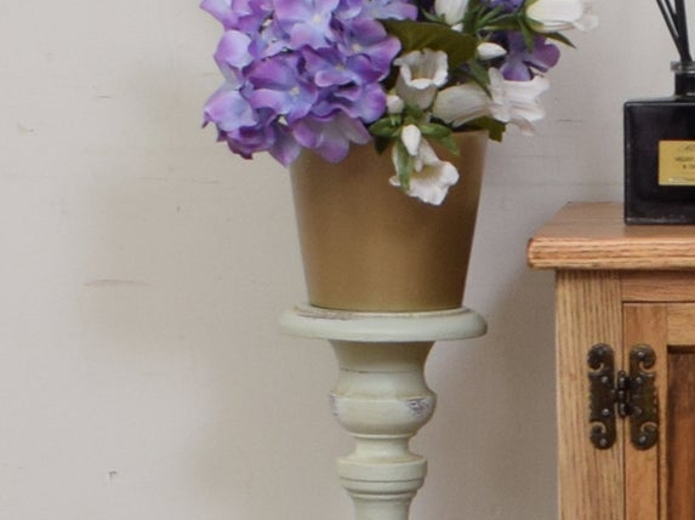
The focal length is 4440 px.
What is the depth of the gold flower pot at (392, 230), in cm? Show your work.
Endpoints: (292, 193), (481, 193)
Actual size ≈ 19.5 cm
Size in the image = 481 - 292 = 189 px
Depth = focal length * actual size / size in the image = 4440 * 19.5 / 189 = 458.1 cm
